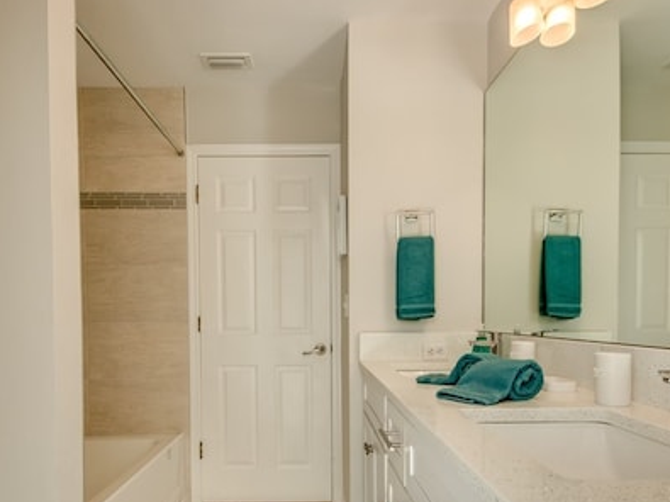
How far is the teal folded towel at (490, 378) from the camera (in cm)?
114.7
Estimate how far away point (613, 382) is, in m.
1.074
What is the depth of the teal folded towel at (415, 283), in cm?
194.9
